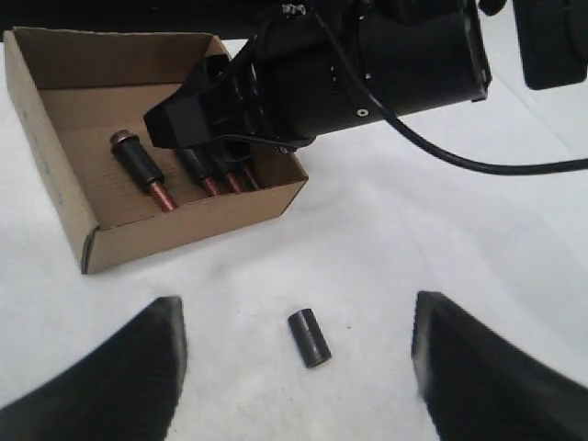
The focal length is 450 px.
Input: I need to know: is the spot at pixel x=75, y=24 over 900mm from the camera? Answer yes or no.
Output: No
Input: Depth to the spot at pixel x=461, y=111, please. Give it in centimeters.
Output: Approximately 60.0cm.
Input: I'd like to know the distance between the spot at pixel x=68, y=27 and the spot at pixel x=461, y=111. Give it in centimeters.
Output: They're about 46.4cm apart.
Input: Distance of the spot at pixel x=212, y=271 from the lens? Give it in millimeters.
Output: 311mm, roughly.
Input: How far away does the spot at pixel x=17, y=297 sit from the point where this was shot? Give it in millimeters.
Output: Looks like 251mm.
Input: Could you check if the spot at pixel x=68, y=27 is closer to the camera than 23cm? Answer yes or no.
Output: No
